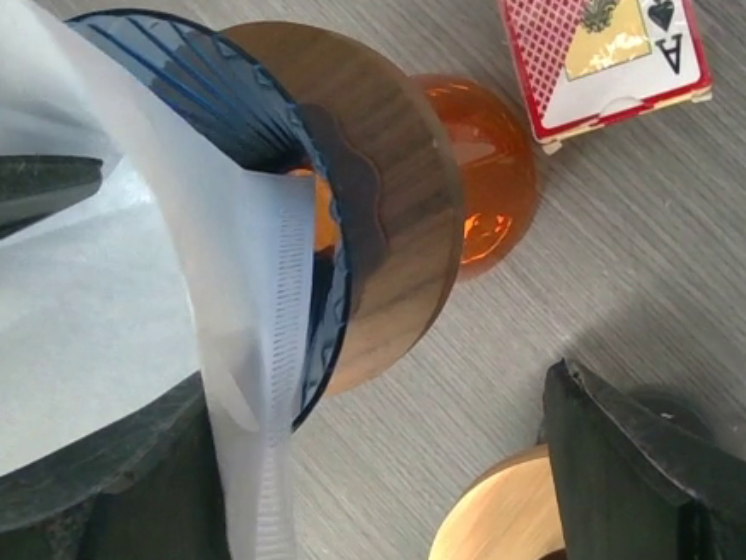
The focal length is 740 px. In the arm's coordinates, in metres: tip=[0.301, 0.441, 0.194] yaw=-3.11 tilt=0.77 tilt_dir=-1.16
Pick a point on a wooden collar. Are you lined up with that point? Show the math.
Wooden collar: pixel (391, 207)
Going straight down, the gripper lands at: (548, 259)
Gap right in the image: about -0.013 m
Gap up in the image: about 0.031 m
Image right, in the arm's axes = (cos(yaw), sin(yaw)) = (cos(-3.11), sin(-3.11)) = (-1.000, -0.032)
Image up, in the arm's axes = (-sin(yaw), cos(yaw)) = (0.032, -1.000)
Move = gap right * image right + gap up * image up = -0.013 * (-1.000, -0.032) + 0.031 * (0.032, -1.000) = (0.014, -0.031) m
New position = tip + move = (0.301, 0.441) + (0.014, -0.031) = (0.315, 0.410) m
Length of the move = sqrt(0.014^2 + (-0.031)^2) = 0.034 m
Lined up (within 0.02 m)? 0.034 >= 0.02, so no
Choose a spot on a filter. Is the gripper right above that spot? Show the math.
Filter: pixel (41, 292)
Going straight down, the gripper lands at: (548, 259)
Gap right in the image: about -0.072 m
Gap up in the image: about 0.015 m, ignoring height (the point only appears below the landing spot because of the viewpoint)
Image right, in the arm's axes = (cos(yaw), sin(yaw)) = (cos(-3.11), sin(-3.11)) = (-1.000, -0.032)
Image up, in the arm's axes = (-sin(yaw), cos(yaw)) = (0.032, -1.000)
Move = gap right * image right + gap up * image up = -0.072 * (-1.000, -0.032) + 0.015 * (0.032, -1.000) = (0.072, -0.013) m
New position = tip + move = (0.301, 0.441) + (0.072, -0.013) = (0.373, 0.428) m
Length of the move = sqrt(0.072^2 + (-0.013)^2) = 0.073 m
Lined up (within 0.02 m)? 0.073 >= 0.02, so no
